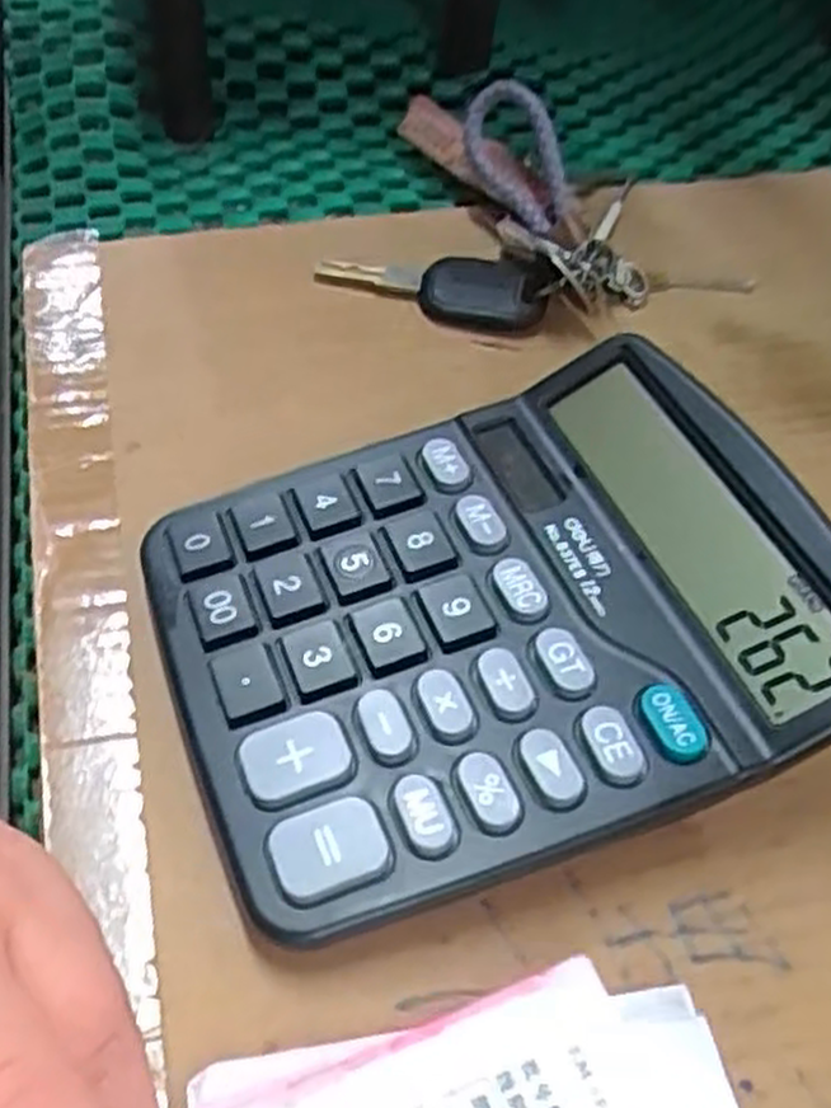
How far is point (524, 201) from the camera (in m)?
0.332
